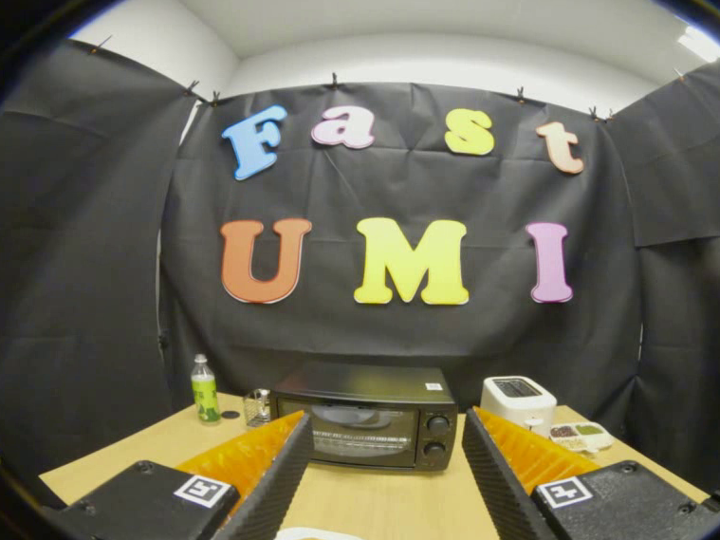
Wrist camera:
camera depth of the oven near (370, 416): 45.6 cm
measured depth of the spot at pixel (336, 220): 98.9 cm
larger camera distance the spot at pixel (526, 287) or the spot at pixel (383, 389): the spot at pixel (526, 287)
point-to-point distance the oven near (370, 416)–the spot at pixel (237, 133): 119.1 cm
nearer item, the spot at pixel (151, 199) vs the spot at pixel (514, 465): the spot at pixel (514, 465)
